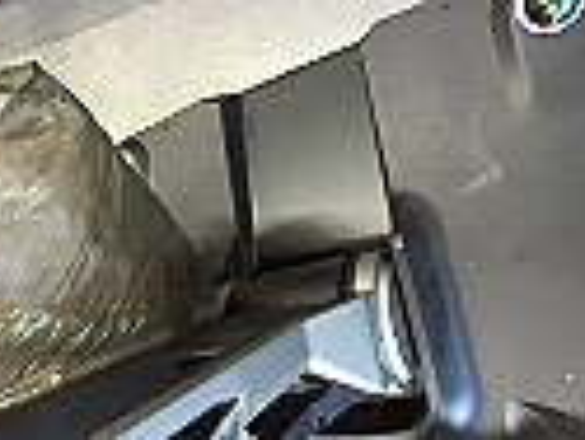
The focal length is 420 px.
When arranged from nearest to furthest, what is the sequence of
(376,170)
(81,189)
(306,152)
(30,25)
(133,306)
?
(81,189), (133,306), (376,170), (306,152), (30,25)

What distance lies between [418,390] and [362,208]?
0.631 ft

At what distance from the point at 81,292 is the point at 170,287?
86mm

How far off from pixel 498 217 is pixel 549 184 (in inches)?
1.99

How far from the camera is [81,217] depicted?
0.276m

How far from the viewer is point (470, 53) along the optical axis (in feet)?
1.285

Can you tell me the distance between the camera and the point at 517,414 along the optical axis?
0.113m

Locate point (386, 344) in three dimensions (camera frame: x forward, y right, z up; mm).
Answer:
(323, 73, -96)

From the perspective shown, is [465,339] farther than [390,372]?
Yes

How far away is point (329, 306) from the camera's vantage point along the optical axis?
314 millimetres

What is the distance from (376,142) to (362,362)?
0.245m

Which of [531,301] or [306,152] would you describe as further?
[306,152]

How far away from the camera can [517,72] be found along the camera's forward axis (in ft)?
1.220

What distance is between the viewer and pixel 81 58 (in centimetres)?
102.2

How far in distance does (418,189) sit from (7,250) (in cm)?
32.5

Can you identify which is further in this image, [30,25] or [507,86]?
[30,25]

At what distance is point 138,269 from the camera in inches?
12.38

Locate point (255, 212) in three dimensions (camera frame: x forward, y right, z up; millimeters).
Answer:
(536, -46, 9)

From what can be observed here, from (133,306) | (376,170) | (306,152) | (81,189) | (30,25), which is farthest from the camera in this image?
(30,25)

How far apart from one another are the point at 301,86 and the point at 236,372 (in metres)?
0.413

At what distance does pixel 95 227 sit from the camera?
284 mm

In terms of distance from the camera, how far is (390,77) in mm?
427

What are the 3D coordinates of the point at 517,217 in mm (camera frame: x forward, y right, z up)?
(363, 199, 2)
